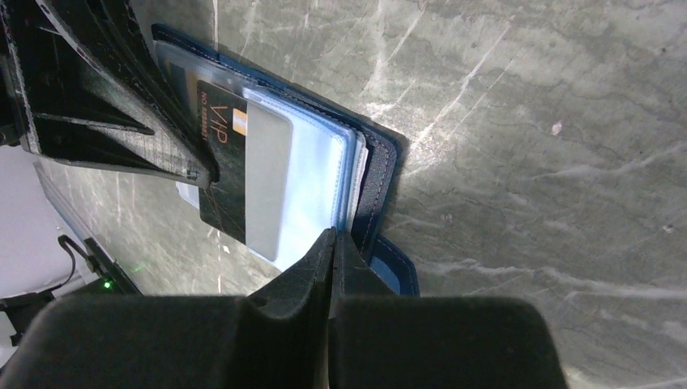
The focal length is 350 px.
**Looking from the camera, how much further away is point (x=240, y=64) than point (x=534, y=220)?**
Roughly 0.06 m.

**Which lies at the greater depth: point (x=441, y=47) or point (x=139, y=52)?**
I'd go with point (x=139, y=52).

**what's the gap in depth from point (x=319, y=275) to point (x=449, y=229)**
Just about 0.03 m.

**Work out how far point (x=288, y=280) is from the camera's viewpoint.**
It's 0.09 m away.

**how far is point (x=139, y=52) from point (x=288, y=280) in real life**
About 0.15 m, straight-line.

